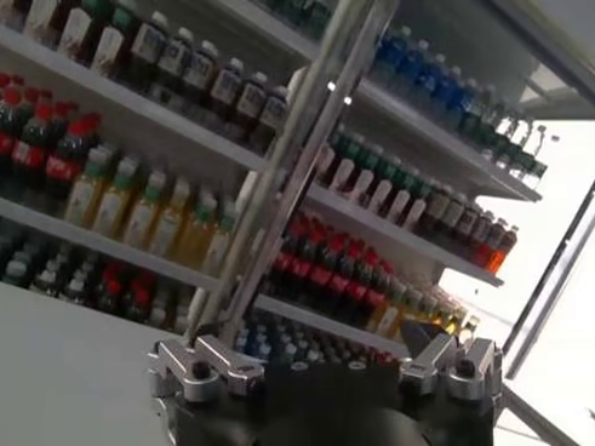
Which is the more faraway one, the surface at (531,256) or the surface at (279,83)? The surface at (531,256)
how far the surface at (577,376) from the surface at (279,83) Approx. 2.99 meters
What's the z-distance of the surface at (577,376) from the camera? Approx. 2.82 meters
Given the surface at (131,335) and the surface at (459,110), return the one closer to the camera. The surface at (131,335)
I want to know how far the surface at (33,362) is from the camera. Approx. 0.39 meters
